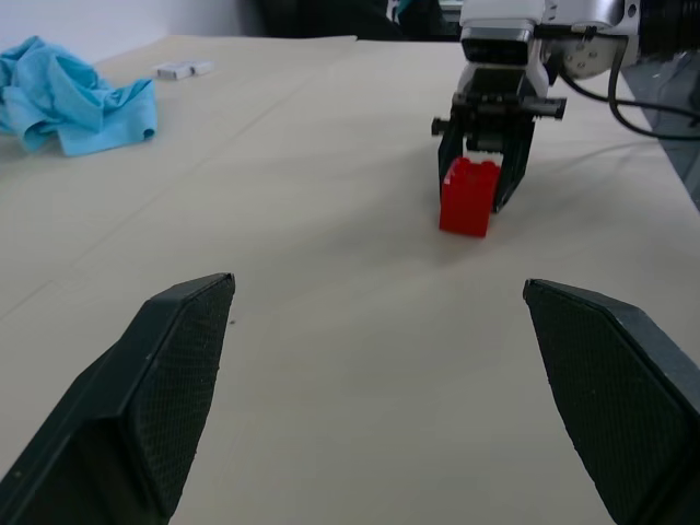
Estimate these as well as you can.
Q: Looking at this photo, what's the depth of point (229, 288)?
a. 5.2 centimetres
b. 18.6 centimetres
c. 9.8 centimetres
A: c
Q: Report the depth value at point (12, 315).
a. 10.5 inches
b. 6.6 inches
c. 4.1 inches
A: a
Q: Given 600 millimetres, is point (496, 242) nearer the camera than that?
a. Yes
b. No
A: a
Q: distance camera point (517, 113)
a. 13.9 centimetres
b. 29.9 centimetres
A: b
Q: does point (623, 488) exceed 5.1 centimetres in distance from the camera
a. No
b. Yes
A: b
